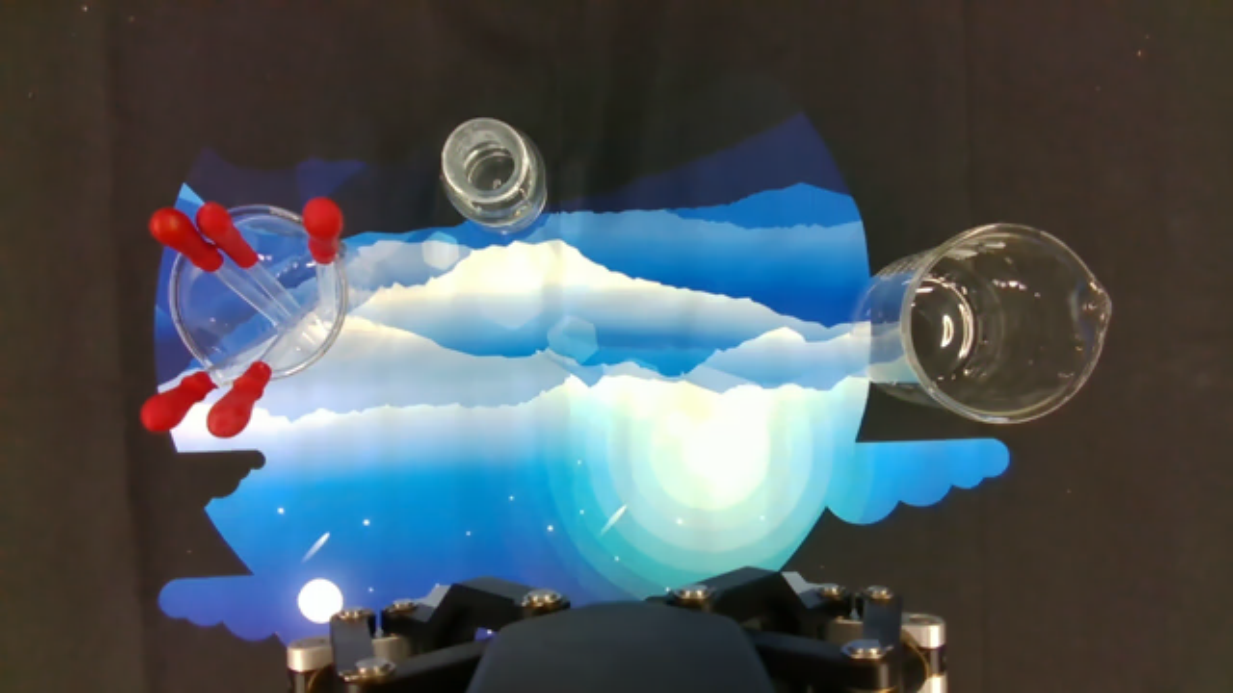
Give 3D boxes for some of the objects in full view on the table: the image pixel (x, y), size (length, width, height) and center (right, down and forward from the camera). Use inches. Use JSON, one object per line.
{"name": "clear glass beaker", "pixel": [492, 174], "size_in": [1.7, 1.6, 2.9], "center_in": [-2.1, -3.0, 16.1]}
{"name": "clear glass beaker", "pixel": [1002, 322], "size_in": [3.1, 3.1, 3.8], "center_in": [6.2, -0.4, 15.8]}

